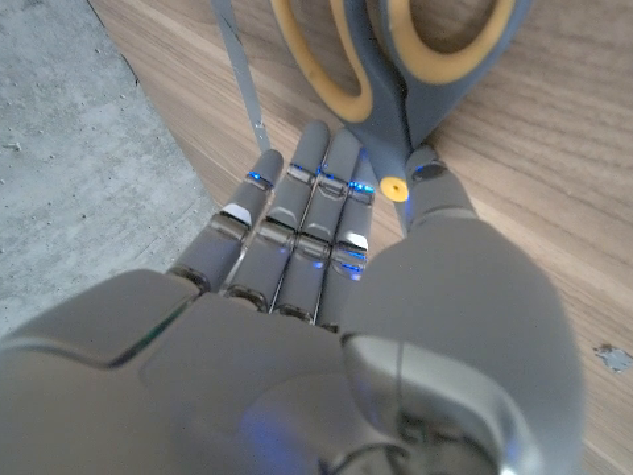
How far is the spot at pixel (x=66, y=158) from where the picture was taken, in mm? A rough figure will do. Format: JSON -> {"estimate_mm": 387}
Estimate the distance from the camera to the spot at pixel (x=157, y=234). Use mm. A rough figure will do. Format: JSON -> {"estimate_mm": 562}
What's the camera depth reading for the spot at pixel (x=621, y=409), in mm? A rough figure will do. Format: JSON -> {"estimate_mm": 169}
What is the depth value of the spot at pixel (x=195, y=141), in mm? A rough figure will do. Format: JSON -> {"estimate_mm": 402}
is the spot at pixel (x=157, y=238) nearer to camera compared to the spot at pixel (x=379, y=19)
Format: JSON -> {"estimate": false}
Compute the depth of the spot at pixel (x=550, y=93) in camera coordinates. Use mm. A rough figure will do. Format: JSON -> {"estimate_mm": 88}
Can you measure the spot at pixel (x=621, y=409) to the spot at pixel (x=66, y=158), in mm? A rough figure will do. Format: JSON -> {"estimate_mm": 574}
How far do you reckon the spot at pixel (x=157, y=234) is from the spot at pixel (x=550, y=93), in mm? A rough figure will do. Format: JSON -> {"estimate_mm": 596}
